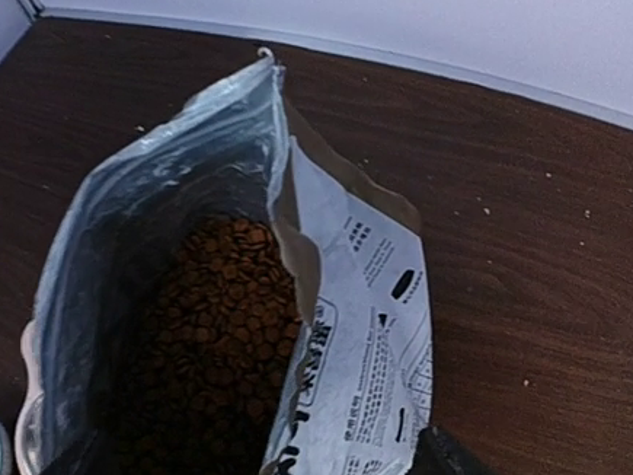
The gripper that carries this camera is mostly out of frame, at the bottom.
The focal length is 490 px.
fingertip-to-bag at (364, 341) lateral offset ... 1.8 inches right
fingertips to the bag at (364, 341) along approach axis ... 3.8 inches
